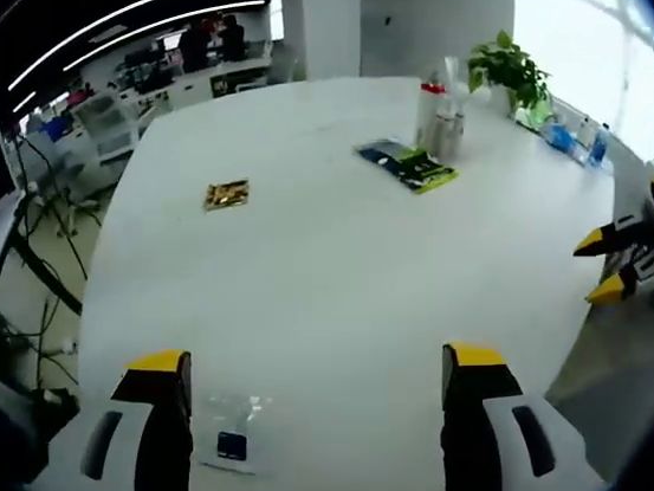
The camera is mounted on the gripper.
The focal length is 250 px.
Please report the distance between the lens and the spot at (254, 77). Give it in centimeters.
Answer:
Depth: 204.1cm.
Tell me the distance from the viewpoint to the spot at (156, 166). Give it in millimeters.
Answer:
The depth is 414mm.
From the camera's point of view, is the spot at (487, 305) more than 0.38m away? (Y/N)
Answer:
N.
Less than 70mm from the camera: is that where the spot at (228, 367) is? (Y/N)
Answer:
N.
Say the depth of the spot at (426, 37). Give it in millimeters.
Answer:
The depth is 1941mm.
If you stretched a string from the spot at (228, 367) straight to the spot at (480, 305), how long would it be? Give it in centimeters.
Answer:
23.3cm or so.
